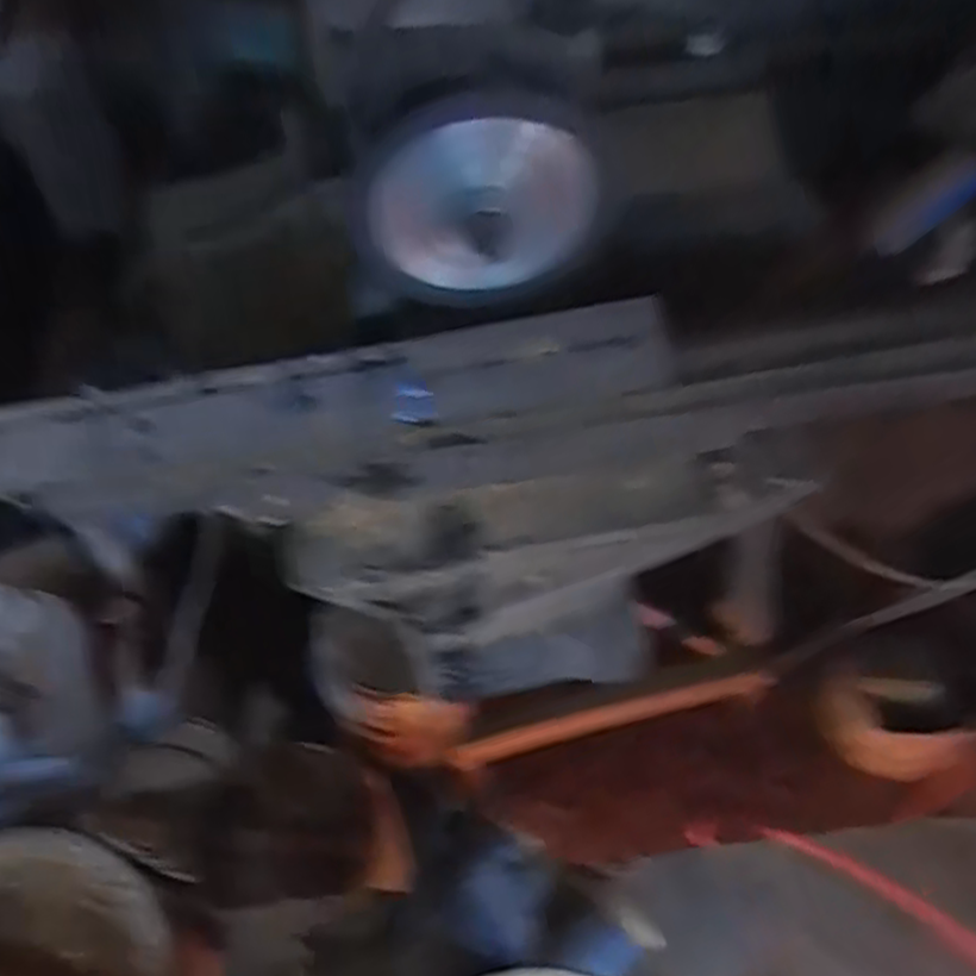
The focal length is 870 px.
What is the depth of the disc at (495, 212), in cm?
39.3
